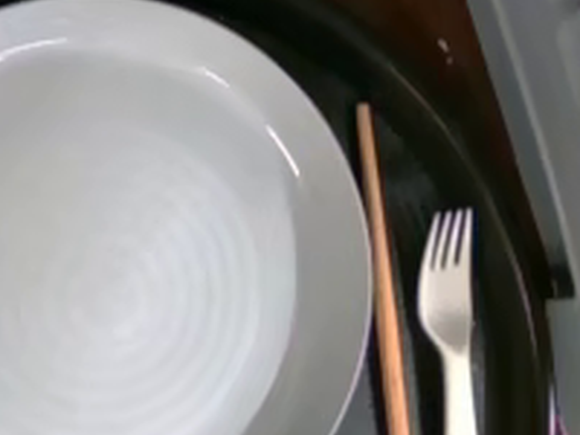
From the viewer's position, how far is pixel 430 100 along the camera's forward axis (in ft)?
1.172

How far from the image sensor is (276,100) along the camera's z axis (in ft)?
1.068

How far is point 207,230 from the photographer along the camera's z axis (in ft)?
1.079

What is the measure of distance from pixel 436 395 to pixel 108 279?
14.7 cm

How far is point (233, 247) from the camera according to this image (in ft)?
1.096

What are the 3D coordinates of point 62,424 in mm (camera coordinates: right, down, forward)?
(-74, 68, 304)

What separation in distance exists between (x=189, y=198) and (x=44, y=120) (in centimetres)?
5.5

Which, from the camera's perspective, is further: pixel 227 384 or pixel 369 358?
pixel 369 358

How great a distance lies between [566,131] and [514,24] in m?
0.044

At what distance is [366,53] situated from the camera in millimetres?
345

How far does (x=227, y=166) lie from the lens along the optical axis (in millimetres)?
331

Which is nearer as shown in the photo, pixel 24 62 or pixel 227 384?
pixel 24 62

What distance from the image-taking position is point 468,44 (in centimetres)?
39.0

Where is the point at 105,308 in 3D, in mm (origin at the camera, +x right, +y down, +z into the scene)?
(-61, 31, 312)

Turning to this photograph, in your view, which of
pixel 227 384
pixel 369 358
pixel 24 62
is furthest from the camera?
pixel 369 358

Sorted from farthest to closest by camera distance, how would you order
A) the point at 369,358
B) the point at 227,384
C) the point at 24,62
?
the point at 369,358, the point at 227,384, the point at 24,62

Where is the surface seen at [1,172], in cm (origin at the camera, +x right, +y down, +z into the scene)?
(-8.9, -1.3, 29.4)

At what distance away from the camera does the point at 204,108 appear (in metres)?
0.325

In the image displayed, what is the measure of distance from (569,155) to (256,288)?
12.7cm

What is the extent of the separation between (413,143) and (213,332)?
0.109 meters

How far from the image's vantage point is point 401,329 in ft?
1.222
